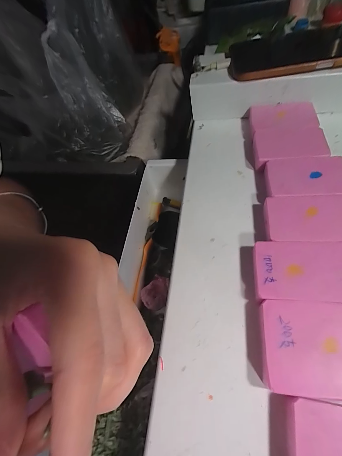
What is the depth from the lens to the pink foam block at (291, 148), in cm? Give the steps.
Edge pixels: (253, 151), (325, 136)
Actual size parallel to the image plane ≈ 7.7 cm
Size in the image = √((325 - 253)² + (151 - 136)²) = 74 px
Focal length ≈ 220 px
Depth = focal length · actual size / size in the image = 220 · 7.7 / 74 = 22.9 cm
